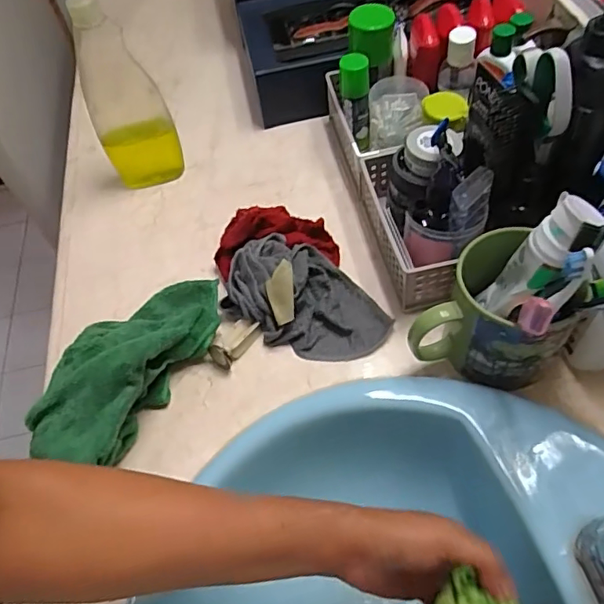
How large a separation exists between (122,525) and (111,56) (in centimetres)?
48.9

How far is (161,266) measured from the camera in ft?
2.060

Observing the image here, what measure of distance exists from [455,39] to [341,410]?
410 mm

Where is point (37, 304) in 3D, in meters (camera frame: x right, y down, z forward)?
(-0.856, 0.009, 1.731)

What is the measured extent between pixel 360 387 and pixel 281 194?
0.956 feet

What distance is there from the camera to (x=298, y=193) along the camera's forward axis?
0.679m

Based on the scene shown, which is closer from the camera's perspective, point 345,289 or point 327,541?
point 327,541

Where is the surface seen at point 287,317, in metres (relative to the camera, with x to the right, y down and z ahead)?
(-0.014, 0.015, 0.522)

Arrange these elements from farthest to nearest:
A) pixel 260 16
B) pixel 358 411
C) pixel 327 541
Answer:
pixel 260 16, pixel 358 411, pixel 327 541

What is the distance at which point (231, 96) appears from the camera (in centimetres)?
79.3

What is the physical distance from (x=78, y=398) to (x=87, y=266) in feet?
0.744

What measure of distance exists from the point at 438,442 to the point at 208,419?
216mm

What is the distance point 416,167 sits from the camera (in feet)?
1.758

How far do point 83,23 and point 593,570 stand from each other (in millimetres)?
658

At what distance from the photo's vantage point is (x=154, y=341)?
46.8 centimetres

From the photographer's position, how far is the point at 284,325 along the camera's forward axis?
0.528 meters

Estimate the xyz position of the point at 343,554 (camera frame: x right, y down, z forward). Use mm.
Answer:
(27, 165, 349)

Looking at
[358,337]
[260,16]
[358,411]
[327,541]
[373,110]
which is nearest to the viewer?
[327,541]

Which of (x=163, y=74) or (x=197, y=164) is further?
(x=163, y=74)

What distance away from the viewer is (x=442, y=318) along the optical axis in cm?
44.5

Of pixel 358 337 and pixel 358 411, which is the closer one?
pixel 358 411

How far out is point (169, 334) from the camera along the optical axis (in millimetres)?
489

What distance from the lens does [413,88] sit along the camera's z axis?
0.632 meters
